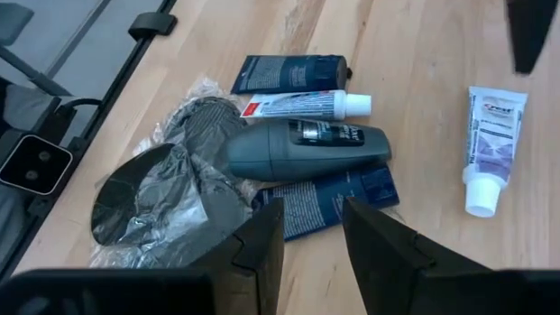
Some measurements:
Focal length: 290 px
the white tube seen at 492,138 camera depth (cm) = 18.4
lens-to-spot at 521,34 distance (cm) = 13.2
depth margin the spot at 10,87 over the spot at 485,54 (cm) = 45.5
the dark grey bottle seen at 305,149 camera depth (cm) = 18.8
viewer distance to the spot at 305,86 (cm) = 23.4
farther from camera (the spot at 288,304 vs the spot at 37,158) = spot at 37,158
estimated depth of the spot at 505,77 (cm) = 21.5
